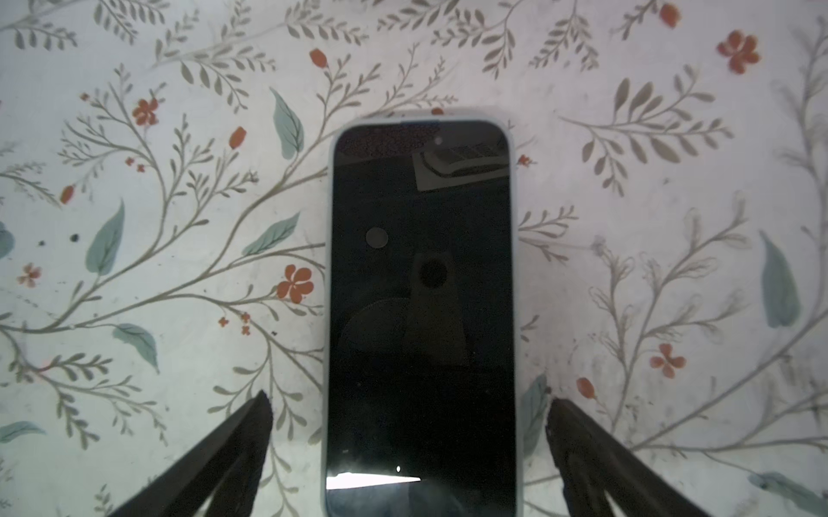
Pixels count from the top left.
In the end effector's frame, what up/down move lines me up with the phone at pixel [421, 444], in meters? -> It's 0.026 m down.
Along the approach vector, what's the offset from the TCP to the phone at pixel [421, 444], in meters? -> Roughly 0.008 m ahead of the tips.
